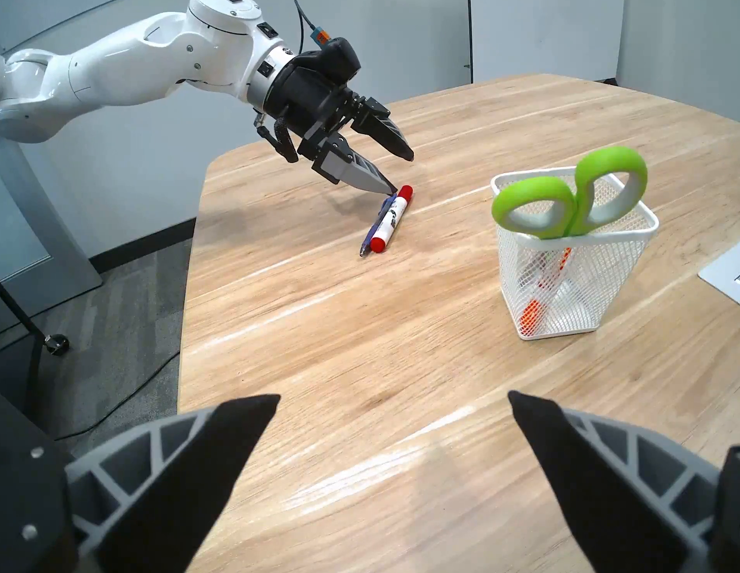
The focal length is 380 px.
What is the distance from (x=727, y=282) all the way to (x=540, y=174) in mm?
230

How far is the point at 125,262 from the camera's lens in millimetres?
2037

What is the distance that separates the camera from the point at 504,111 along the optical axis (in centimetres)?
74.5

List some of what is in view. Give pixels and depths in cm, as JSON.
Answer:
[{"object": "scissors", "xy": [567, 201], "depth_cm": 18.0}]

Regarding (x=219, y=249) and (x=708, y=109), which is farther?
(x=708, y=109)

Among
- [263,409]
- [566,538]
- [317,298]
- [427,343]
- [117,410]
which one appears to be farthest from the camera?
[117,410]

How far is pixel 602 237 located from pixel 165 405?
4.580 ft

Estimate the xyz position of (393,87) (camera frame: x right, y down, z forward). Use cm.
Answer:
(12.7, -111.8, 206.6)

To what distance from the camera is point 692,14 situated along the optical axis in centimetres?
165.3

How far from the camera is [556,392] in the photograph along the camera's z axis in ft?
0.854

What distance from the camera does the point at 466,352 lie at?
302 mm

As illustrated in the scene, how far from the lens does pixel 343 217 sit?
1.644 feet

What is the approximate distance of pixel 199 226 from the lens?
1.814ft

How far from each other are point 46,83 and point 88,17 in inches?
64.45

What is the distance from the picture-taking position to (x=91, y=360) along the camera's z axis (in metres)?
1.475

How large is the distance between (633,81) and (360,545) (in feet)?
10.260

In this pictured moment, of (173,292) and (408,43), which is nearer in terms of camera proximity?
(173,292)

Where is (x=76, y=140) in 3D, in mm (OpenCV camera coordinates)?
(-1396, -699, 1624)
